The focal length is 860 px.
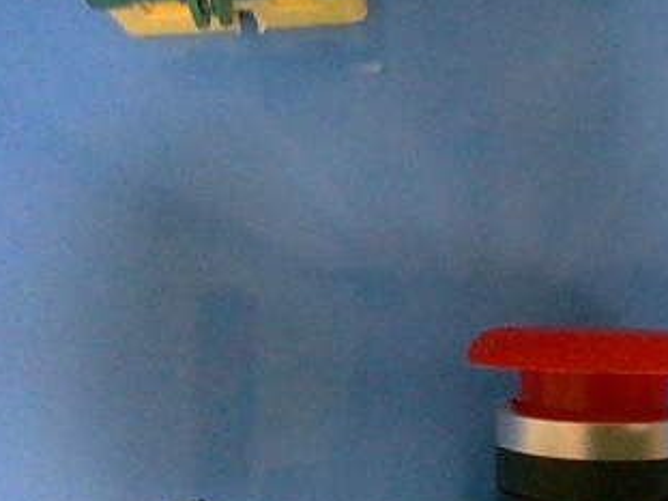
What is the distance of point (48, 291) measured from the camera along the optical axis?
0.566 ft

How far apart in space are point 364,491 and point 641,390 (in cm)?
6.0

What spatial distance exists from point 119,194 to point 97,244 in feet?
0.03

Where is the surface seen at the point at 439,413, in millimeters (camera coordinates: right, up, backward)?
(19, -30, -156)

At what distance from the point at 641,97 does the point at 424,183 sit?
4.4 centimetres

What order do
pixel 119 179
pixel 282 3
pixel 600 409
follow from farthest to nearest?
pixel 119 179
pixel 282 3
pixel 600 409

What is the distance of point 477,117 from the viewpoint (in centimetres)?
16.4

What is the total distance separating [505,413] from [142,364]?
7.4 centimetres

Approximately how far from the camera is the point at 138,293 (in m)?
0.17

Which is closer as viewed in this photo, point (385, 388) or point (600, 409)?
point (600, 409)

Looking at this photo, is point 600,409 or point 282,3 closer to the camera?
point 600,409

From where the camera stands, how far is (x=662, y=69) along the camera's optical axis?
15.9 centimetres

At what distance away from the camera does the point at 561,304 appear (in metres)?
0.15

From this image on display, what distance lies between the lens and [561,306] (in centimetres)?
15.5

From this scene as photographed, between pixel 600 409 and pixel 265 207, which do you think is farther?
pixel 265 207

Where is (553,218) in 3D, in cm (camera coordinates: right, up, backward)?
(4.1, 0.6, -15.8)

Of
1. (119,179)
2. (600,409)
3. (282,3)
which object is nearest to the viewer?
(600,409)

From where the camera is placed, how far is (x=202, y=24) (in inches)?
5.49

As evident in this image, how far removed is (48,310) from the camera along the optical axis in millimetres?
172

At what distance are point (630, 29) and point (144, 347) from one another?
0.361ft

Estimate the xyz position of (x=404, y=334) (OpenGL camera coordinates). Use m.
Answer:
(0.013, -0.016, -0.159)

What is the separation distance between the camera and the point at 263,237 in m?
0.17
